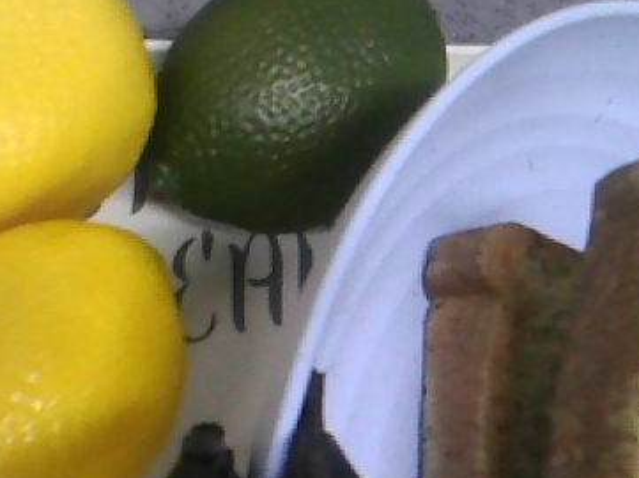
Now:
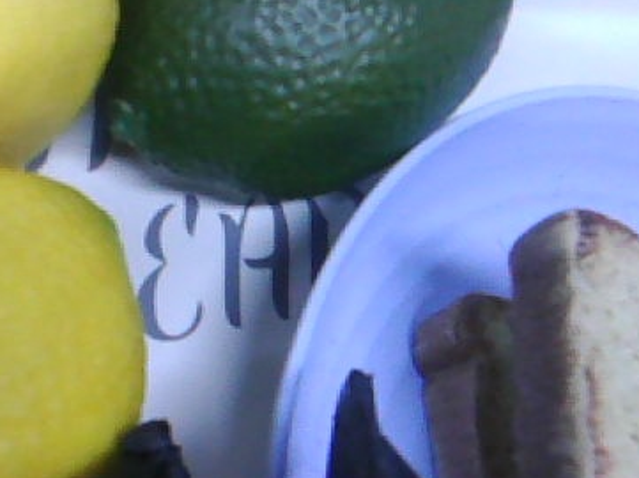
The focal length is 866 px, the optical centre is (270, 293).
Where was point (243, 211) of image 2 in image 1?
[247, 242]
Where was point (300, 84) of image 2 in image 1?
[288, 151]
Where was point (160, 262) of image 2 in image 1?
[184, 282]
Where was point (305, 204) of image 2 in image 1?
[294, 236]
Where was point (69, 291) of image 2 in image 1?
[135, 301]
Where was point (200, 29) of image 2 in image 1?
[218, 115]
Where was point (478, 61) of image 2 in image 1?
hidden
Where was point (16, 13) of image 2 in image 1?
[94, 114]
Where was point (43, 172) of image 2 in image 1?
[98, 216]
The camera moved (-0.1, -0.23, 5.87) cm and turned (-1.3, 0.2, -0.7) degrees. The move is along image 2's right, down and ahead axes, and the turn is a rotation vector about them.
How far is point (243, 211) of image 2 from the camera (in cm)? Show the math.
Match in image 1: (247, 242)
Lens distortion: small
Corrected for the turn = (247, 242) rotated by (1.3, -0.2, 0.7) degrees = (245, 222)
Parallax in y = 222 - 211 = 11 px
Pixels from centre = 222 - 293 = -71 px
Depth = (focal length * move down - pixels from centre * move ahead) / parallax = (866 * (-0.23) - (-71) * 5.87) / 11 = (-199.18 - (-416.77)) / 11 = 217.59 / 11 = 19.8 cm
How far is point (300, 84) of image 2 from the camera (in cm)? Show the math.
Match in image 1: (288, 151)
Lens distortion: small
Corrected for the turn = (288, 151) rotated by (1.3, -0.2, 0.7) degrees = (287, 131)
Parallax in y = 131 - 84 = 47 px
Pixels from centre = 131 - 293 = -162 px
Depth = (focal length * move down - pixels from centre * move ahead) / parallax = (866 * (-0.23) - (-162) * 5.87) / 47 = (-199.18 - (-950.94)) / 47 = 751.76 / 47 = 16.0 cm
